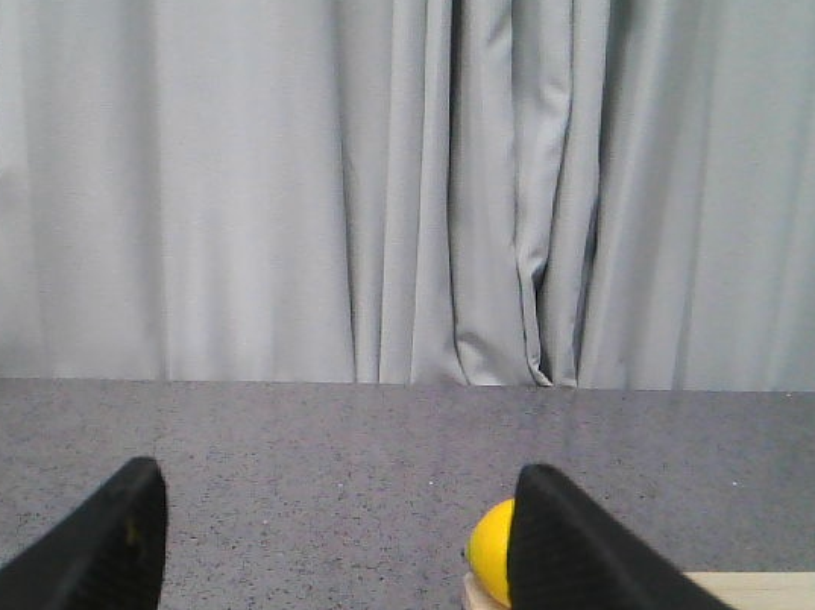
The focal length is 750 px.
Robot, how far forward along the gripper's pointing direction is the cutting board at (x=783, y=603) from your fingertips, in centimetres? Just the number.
25.5
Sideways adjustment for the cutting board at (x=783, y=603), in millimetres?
right 264
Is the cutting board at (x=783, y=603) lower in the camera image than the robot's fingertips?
yes
